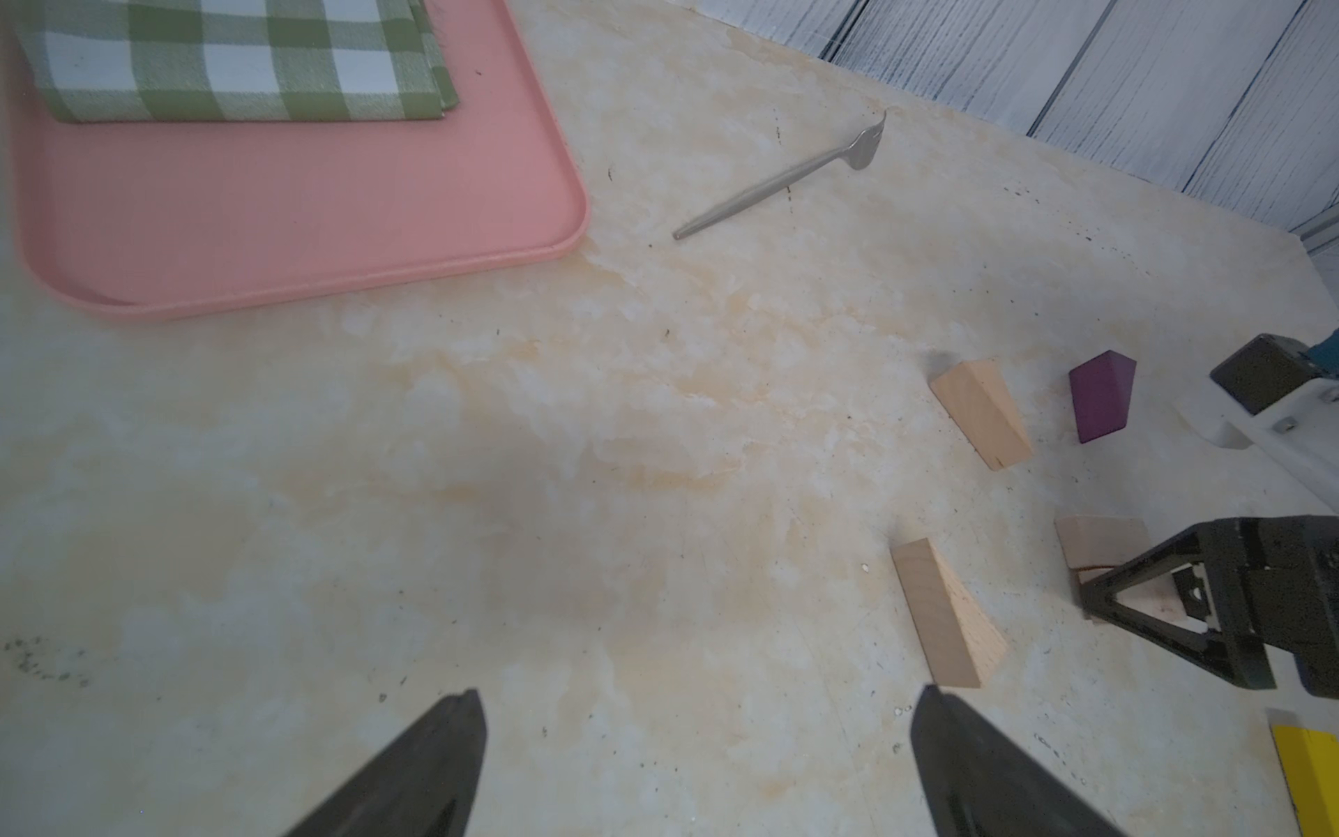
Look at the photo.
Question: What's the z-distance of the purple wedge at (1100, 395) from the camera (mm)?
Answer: 319

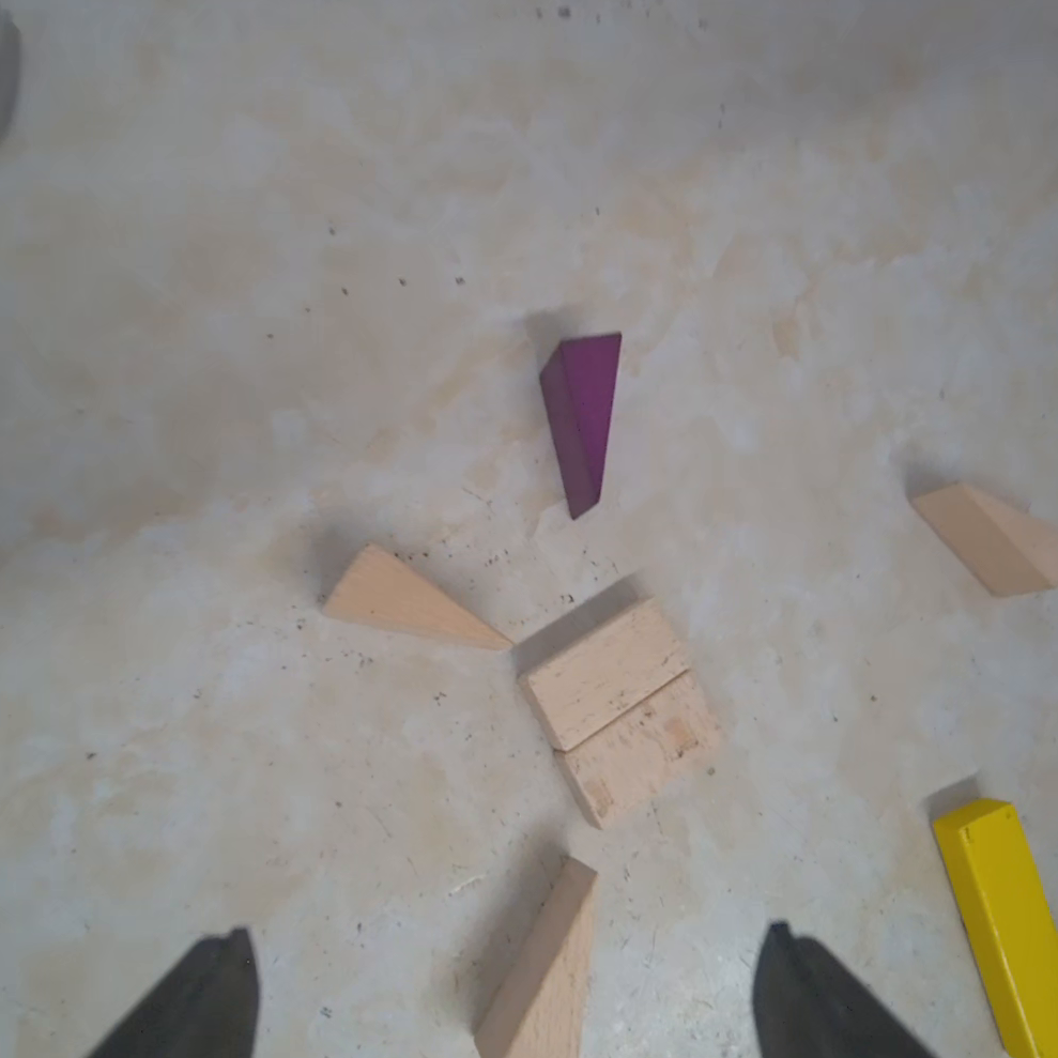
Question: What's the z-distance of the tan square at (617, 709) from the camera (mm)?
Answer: 256

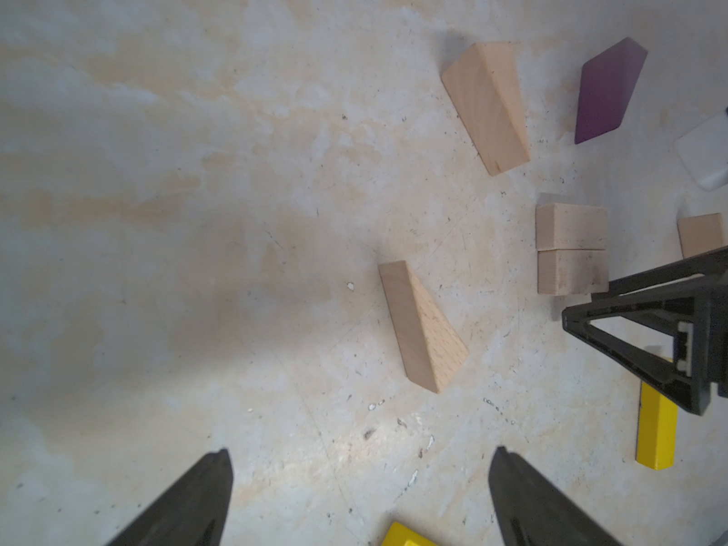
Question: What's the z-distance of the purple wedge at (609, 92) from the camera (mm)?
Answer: 207

